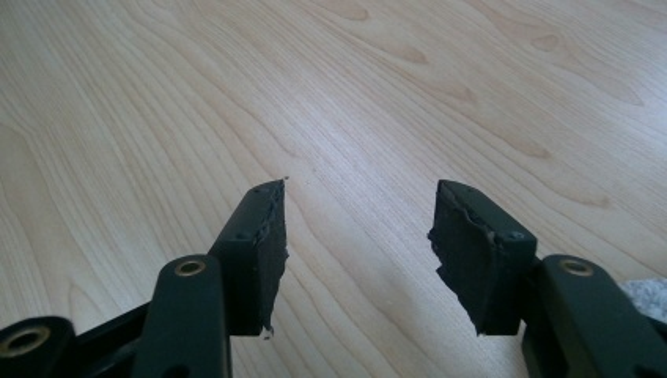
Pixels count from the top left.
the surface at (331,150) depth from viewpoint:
182 millimetres
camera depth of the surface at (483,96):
185 millimetres
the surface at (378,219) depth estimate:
165 millimetres
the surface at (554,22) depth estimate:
199 millimetres
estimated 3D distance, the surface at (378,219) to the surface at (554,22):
159 millimetres
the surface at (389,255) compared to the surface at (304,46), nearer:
the surface at (389,255)
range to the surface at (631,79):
179 millimetres
